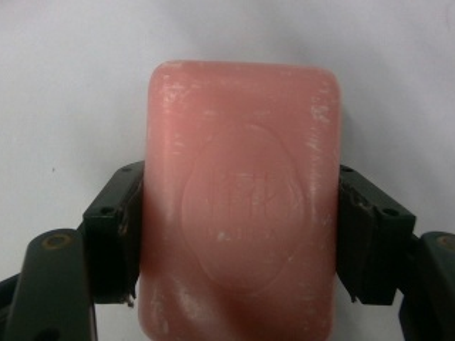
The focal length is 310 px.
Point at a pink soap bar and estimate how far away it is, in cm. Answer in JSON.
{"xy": [242, 152], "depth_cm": 7.0}
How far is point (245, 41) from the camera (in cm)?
11.0
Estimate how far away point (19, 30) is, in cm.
11.0
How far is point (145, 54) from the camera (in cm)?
11.0
